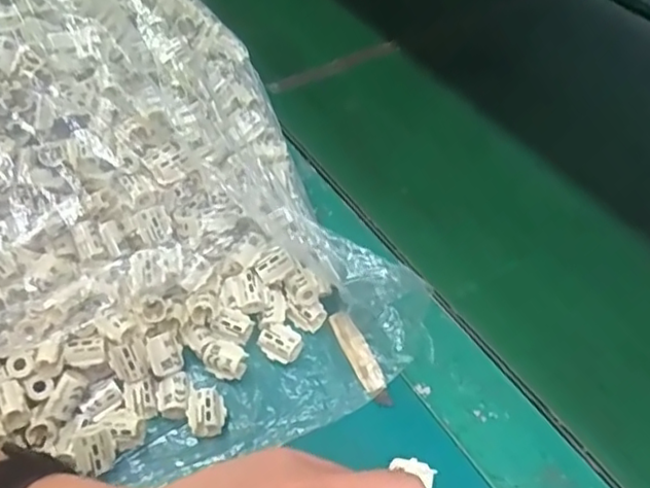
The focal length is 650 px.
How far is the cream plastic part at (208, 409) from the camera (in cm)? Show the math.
Edge pixels: (206, 387), (206, 437)
Real size ≈ 2.6 cm
Size in the image = 437 - 387 = 50 px
Distance from the camera = focal length · real size / size in the image = 650 · 2.6 / 50 = 33.8 cm
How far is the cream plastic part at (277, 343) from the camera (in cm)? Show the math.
Edge pixels: (257, 343), (303, 343)
Real size ≈ 2.6 cm
Size in the image = 303 - 257 = 46 px
Distance from the camera = focal length · real size / size in the image = 650 · 2.6 / 46 = 36.7 cm
